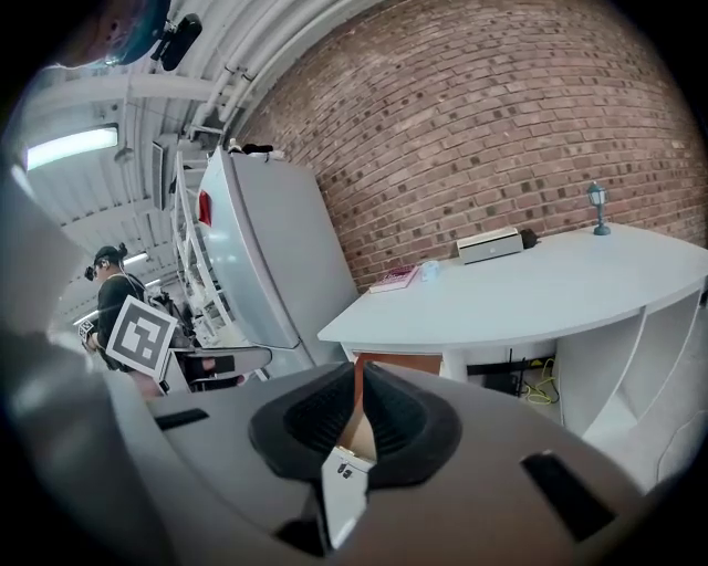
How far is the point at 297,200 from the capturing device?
74.9 cm

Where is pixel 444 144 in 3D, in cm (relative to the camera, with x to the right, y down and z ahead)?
(39.5, -62.5, 58.4)

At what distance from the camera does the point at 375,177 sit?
797 mm

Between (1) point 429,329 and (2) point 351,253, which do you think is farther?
(2) point 351,253

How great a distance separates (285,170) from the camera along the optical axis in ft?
2.34

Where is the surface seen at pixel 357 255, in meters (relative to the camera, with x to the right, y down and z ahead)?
(0.005, -0.158, 1.016)

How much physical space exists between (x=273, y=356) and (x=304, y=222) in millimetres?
670

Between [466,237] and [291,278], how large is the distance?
0.80 metres

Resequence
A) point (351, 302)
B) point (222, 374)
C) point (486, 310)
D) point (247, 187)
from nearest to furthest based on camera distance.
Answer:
1. point (222, 374)
2. point (486, 310)
3. point (247, 187)
4. point (351, 302)

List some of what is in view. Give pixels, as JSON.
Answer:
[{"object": "tube light", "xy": [73, 147]}, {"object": "ceiling", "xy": [254, 45]}]

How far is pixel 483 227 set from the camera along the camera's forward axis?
0.64 m

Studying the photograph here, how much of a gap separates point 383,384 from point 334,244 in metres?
0.91

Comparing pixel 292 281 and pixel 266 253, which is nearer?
pixel 266 253

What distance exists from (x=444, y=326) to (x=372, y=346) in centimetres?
22.2

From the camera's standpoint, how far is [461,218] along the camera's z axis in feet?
2.20

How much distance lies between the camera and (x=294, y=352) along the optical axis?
0.60 meters

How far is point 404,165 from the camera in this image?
2.319 ft

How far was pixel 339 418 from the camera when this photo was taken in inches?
3.31
